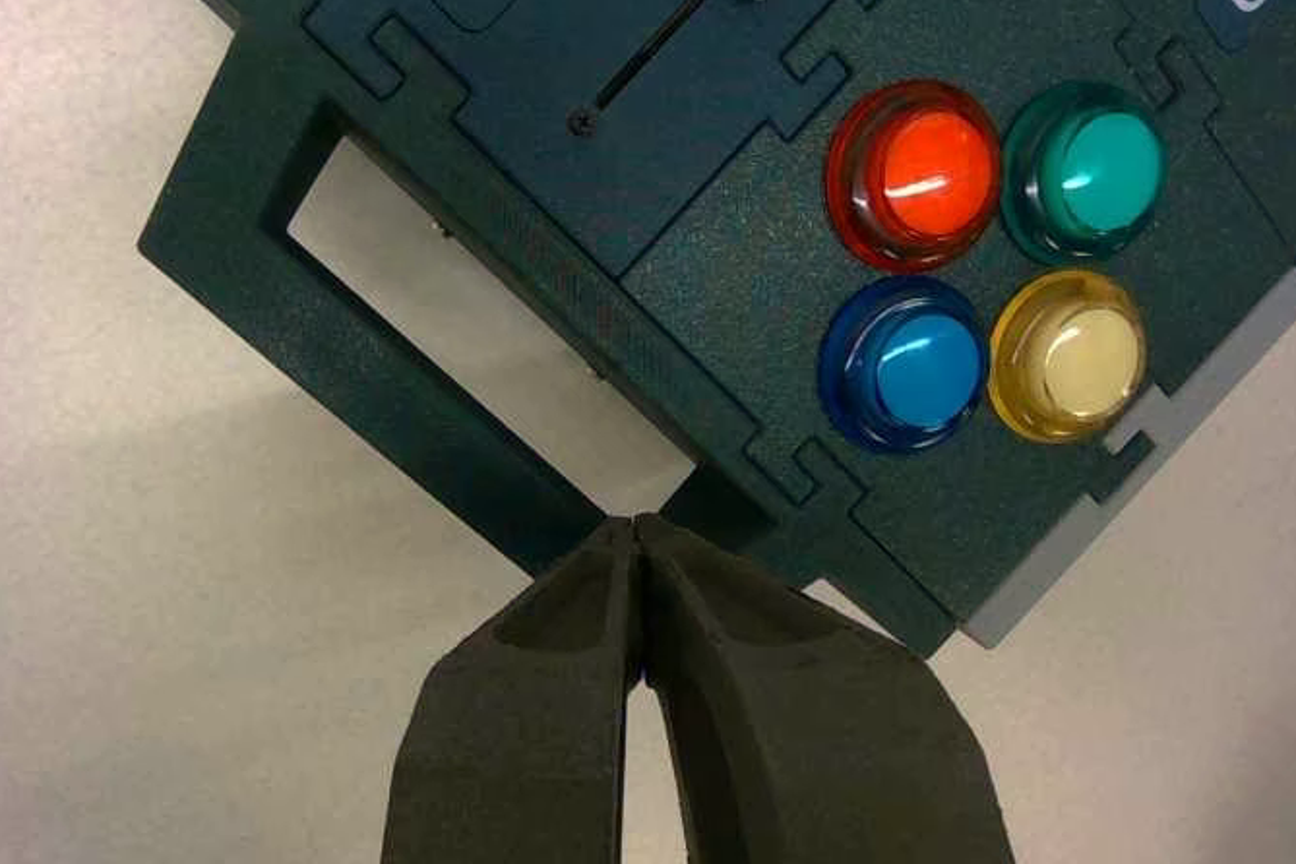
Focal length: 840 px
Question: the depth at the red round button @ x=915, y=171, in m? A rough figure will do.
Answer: Somewhere near 0.14 m.

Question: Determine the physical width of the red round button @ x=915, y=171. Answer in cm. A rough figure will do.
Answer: I'd put it at 3 cm.

